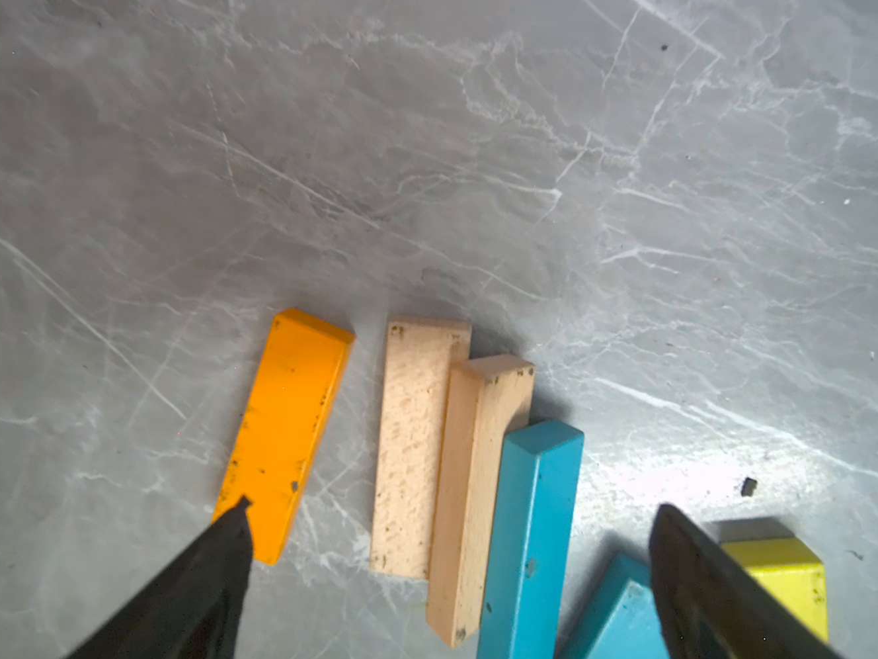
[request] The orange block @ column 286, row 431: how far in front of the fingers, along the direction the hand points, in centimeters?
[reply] 5.8 centimeters
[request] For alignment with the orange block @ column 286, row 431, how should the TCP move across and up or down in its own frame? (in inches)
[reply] Left: 2.4 inches and down: 1.2 inches
